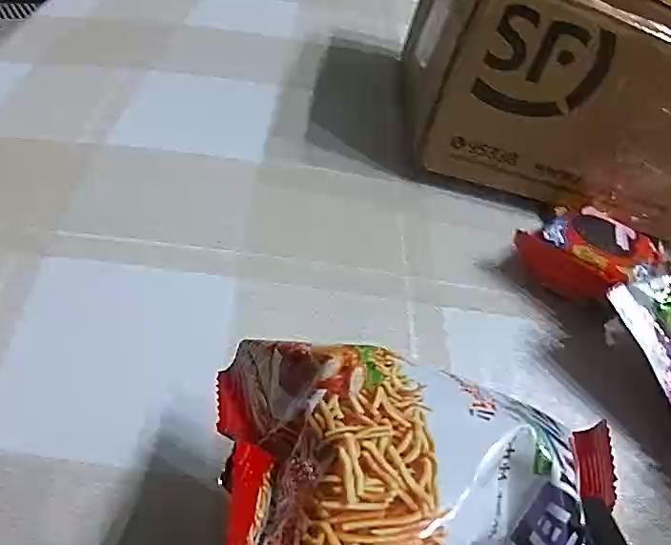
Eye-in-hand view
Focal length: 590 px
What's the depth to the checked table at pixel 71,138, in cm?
approximately 24.6 centimeters
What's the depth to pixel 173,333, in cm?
approximately 18.2 centimeters
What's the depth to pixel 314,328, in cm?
approximately 19.5 centimeters
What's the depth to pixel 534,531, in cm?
approximately 8.0 centimeters
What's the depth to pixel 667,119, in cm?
approximately 21.7 centimeters
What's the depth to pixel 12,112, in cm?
approximately 25.4 centimeters
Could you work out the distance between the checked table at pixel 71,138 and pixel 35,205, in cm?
approximately 4.8 centimeters
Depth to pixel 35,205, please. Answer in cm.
approximately 21.2 centimeters
